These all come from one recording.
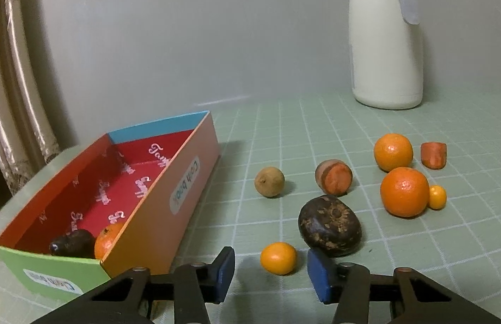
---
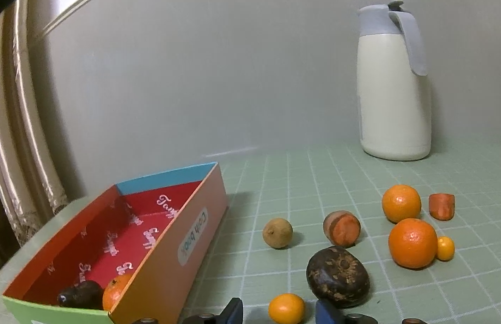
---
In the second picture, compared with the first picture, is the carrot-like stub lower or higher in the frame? lower
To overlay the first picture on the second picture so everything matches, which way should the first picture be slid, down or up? down
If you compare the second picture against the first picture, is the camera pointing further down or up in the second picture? up
